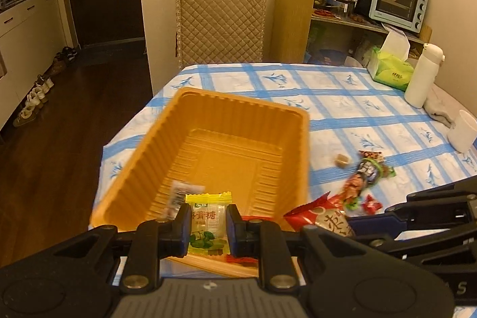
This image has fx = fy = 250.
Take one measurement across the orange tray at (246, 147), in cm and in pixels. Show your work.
True size ≈ 22.0 cm
Edges: (129, 159), (308, 159)
Size in pixels = 308 − 129 = 179 px
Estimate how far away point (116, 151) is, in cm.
39.6
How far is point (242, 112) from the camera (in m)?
0.39
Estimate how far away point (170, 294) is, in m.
0.05
